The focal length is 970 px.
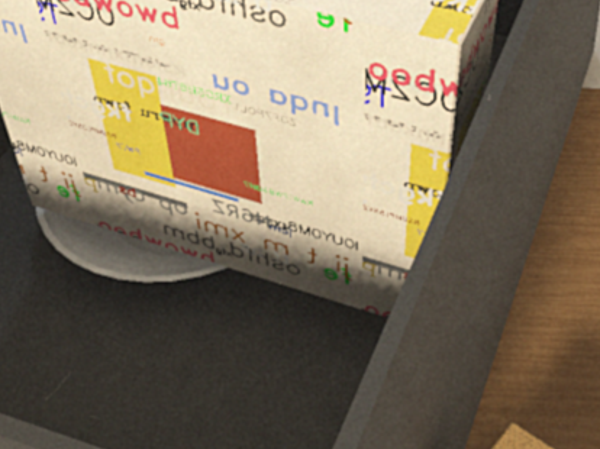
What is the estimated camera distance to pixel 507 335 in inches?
17.42

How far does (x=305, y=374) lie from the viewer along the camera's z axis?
43.7 cm

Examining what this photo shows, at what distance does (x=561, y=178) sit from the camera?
503mm

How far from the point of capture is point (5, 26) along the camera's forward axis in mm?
390

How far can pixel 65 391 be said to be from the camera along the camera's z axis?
0.45 meters

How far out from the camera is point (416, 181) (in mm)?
357

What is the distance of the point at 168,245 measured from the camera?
454mm

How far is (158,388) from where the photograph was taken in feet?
1.45
